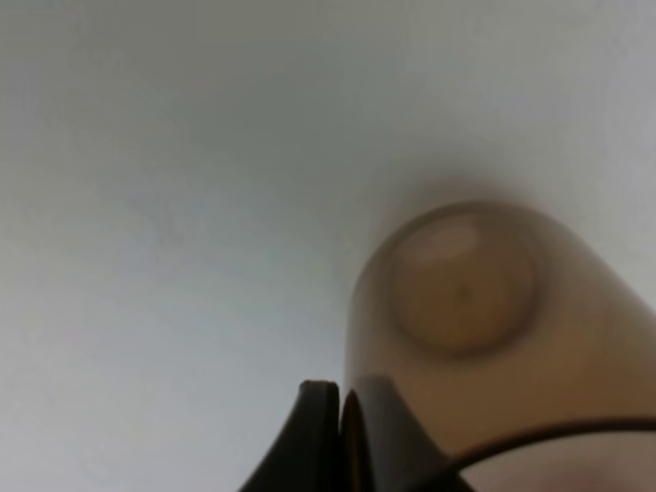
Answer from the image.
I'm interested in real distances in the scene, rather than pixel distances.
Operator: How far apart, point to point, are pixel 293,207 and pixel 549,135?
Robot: 6.5 centimetres.
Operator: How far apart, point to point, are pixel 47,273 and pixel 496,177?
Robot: 11.9 centimetres.
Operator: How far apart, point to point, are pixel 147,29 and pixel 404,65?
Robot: 5.9 centimetres.
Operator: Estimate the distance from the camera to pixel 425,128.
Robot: 15.2 centimetres.
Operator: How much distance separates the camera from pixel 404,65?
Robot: 14.6 centimetres.
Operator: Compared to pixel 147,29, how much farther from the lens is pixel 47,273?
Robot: 2.5 centimetres.
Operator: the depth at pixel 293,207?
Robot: 16.0 centimetres.
